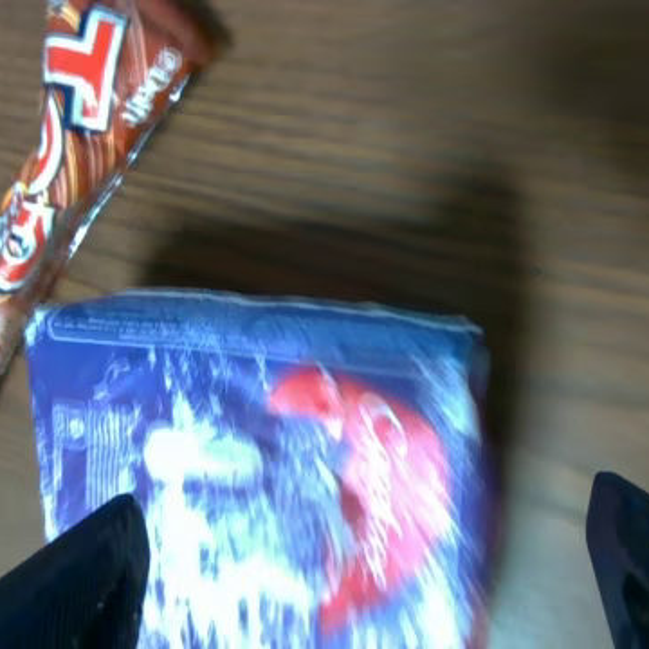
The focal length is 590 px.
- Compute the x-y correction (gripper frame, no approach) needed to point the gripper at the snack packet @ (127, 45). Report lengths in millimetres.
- In the end effector's frame, pointing the fingers straight at the snack packet @ (127, 45) calls for a shift of 63mm to the left and 74mm up.
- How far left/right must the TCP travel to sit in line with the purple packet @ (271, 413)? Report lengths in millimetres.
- Roughly 18mm to the left for the purple packet @ (271, 413).
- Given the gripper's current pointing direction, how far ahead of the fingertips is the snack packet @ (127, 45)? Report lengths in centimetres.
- About 10.5cm, forward only.
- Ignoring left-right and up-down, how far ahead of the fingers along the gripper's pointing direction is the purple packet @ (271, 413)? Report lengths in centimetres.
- Around 3.8cm forward.
